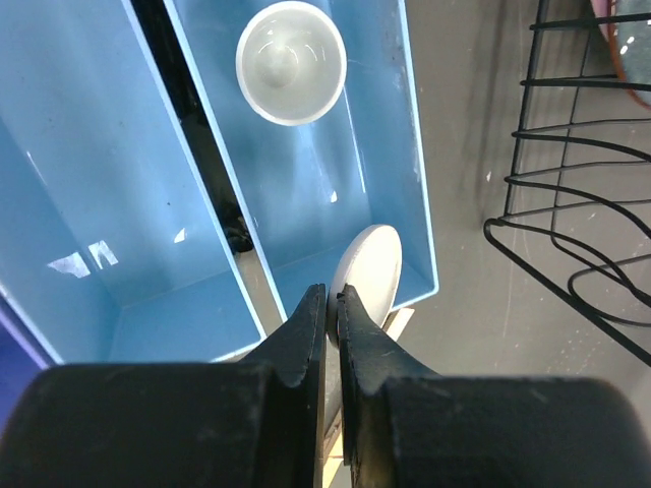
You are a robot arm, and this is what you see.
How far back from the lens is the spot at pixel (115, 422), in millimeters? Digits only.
32
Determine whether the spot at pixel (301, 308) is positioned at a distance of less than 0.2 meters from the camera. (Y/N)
Y
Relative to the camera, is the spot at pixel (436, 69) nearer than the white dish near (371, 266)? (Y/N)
N
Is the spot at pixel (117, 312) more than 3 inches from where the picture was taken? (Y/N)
Y
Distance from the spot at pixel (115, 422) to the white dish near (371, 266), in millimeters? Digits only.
128
